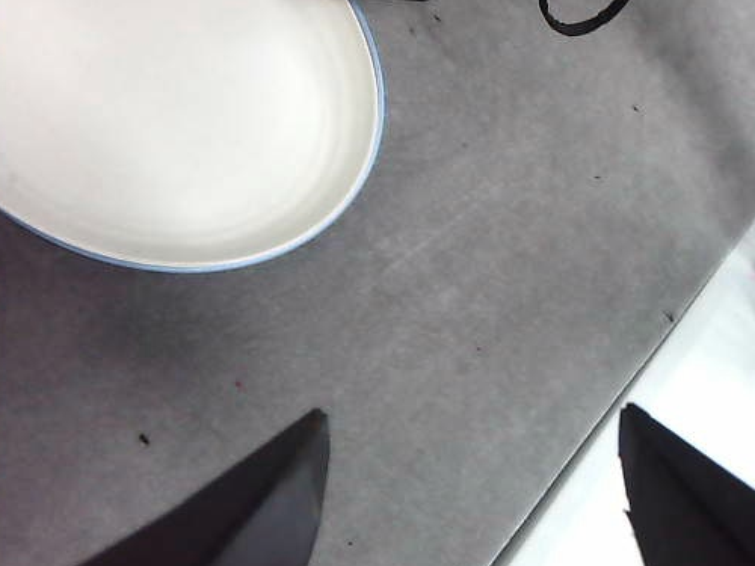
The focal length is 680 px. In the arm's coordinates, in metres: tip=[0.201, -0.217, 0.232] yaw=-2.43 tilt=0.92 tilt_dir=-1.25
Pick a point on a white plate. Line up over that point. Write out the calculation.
White plate: at (147, 64)
Where the gripper would land: (259, 533)
Error right in the picture ≈ -0.083 m
Error up in the picture ≈ 0.188 m
Picture right, in the arm's axes = (cos(yaw), sin(yaw)) = (cos(-2.43), sin(-2.43)) = (-0.757, -0.653)
Picture up, in the arm's axes = (-sin(yaw), cos(yaw)) = (0.653, -0.757)
Move = error right × picture right + error up × picture up = -0.083 × (-0.757, -0.653) + 0.188 × (0.653, -0.757) = (0.186, -0.088) m
New position = tip + move = (0.201, -0.217) + (0.186, -0.088) = (0.387, -0.305) m
Length of the move = √(0.186² + (-0.088)²) = 0.206 m
Already lined up (within 0.02 m)? 0.206 ≥ 0.02, so no
